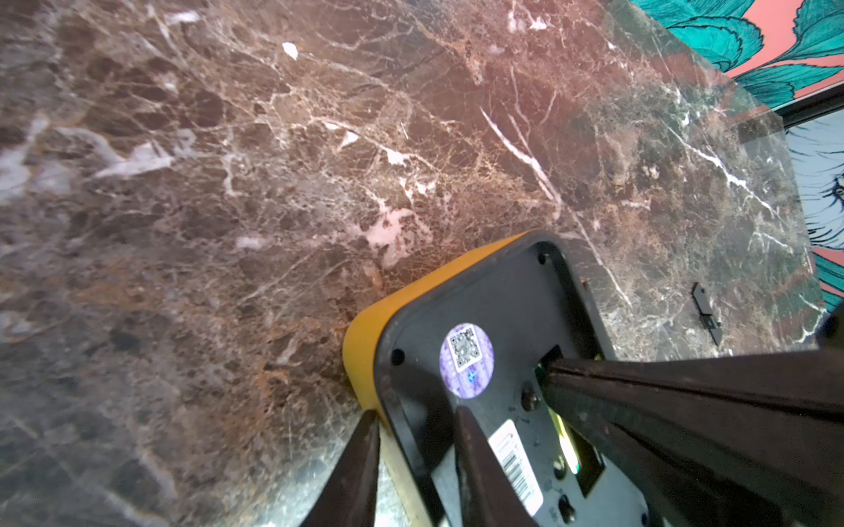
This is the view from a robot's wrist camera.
how far left right up down to get on the white barcode label at column 505, row 443
A rough figure will do. 3 cm right and 1 cm down
Is the round purple sticker on the gripper's line, within 1 cm? Reply YES or NO. NO
